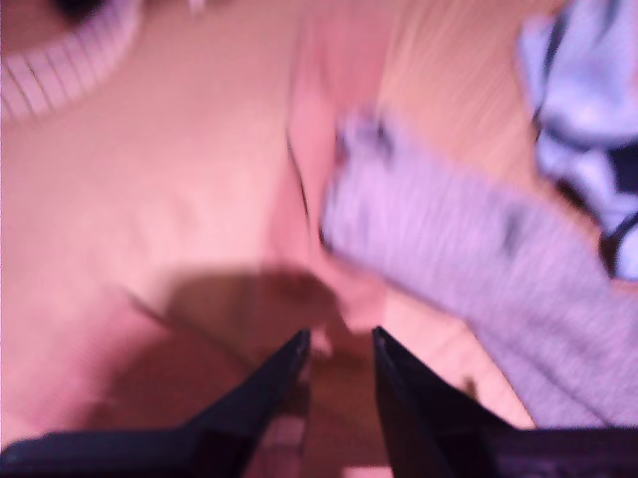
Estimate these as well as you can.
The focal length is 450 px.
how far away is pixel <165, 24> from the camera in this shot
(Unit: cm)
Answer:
35.2
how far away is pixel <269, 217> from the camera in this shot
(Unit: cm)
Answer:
27.9
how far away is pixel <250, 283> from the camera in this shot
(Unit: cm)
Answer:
26.1
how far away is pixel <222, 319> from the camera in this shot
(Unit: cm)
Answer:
25.2
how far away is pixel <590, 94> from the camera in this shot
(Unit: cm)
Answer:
28.5
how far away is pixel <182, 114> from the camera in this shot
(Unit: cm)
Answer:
31.4
